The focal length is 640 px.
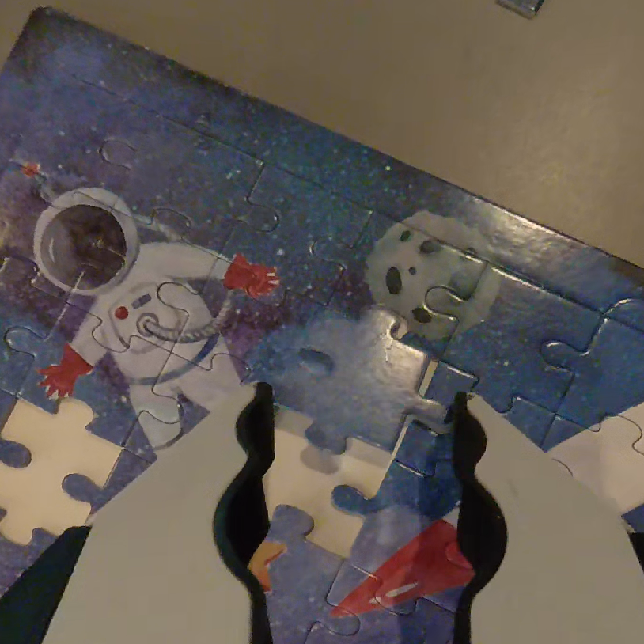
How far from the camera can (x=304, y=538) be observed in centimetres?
14.9

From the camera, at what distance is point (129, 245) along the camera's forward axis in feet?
0.584

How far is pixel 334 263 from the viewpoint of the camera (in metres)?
0.170

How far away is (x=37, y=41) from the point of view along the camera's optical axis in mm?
199

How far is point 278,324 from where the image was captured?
6.56 inches

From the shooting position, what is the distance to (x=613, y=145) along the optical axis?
0.170 m

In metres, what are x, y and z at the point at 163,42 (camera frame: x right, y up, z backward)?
(-0.041, 0.069, -0.194)

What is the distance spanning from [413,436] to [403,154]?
0.073 meters

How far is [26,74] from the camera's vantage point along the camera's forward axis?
0.644 feet

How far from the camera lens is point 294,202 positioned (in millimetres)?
176

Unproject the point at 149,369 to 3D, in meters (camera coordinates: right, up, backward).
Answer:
(-0.043, -0.014, -0.167)

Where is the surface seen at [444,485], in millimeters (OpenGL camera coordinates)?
(30, -41, -149)

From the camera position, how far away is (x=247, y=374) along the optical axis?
0.164 m
